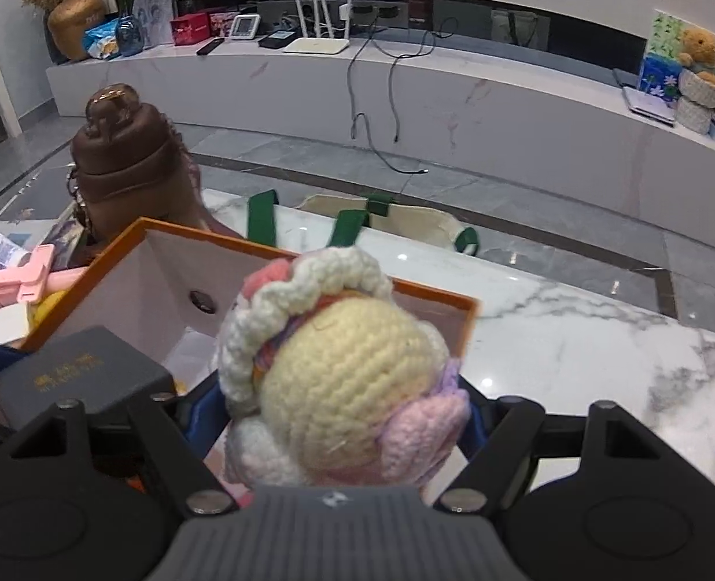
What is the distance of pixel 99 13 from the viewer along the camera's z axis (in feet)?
4.79

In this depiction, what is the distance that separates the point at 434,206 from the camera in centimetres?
113.8

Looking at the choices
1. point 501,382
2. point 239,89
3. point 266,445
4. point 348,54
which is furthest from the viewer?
point 239,89

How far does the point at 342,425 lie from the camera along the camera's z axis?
3.68 inches

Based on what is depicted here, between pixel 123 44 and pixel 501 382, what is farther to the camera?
pixel 123 44

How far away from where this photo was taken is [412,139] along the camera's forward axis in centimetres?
124.5

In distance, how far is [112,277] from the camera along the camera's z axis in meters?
0.24

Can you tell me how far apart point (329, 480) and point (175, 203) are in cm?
33.4

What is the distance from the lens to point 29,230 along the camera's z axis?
1.396 feet

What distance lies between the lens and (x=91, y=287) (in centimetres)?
22.5

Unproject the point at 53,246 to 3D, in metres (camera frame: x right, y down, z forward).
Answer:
(-0.310, -0.042, 0.361)

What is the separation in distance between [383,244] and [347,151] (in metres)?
1.02

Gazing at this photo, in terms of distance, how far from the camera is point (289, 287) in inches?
4.08

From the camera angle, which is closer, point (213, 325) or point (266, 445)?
point (266, 445)

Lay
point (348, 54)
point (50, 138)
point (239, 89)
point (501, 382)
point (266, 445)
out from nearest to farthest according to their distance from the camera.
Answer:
point (266, 445), point (501, 382), point (348, 54), point (239, 89), point (50, 138)

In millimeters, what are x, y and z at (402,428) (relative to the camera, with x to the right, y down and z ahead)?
(10, 31, 95)

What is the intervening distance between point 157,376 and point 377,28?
1.41 meters

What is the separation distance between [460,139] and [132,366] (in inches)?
47.04

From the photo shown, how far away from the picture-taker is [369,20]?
1.22 m

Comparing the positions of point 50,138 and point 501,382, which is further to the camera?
point 50,138

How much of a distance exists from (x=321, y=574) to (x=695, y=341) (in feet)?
1.38

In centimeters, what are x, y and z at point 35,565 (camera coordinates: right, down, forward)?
(-3.9, 3.5, 3.4)

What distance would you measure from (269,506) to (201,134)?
1.67 metres
